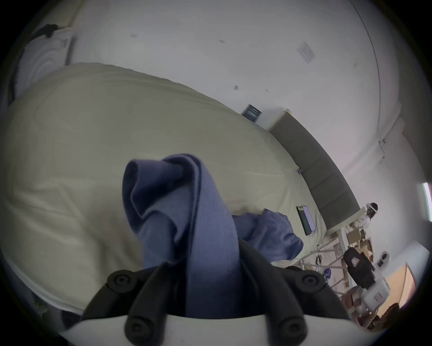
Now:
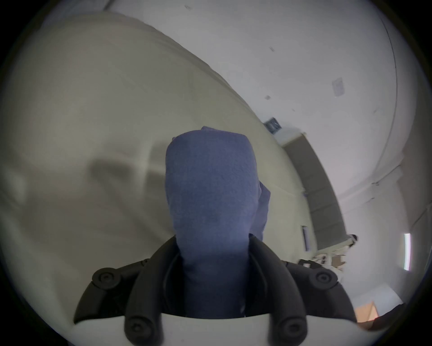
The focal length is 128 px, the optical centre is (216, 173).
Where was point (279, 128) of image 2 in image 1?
[259, 113]
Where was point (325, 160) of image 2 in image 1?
[322, 132]
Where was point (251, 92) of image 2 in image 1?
[216, 87]
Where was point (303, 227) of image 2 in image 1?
[299, 208]
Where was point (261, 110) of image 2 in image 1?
[235, 102]
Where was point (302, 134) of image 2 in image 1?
[286, 112]
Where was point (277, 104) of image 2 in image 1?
[247, 89]
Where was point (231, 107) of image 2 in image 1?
[179, 108]
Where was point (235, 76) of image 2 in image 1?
[195, 78]
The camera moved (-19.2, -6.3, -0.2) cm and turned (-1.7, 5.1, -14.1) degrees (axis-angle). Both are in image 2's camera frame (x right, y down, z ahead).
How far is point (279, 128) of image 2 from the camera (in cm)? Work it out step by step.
In image 1: (259, 113)
Lens distortion: too large to triangulate
Depth ~ 121.4 cm
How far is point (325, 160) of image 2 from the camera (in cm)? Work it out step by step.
In image 1: (322, 132)
Lens distortion: too large to triangulate
Depth ~ 164.0 cm
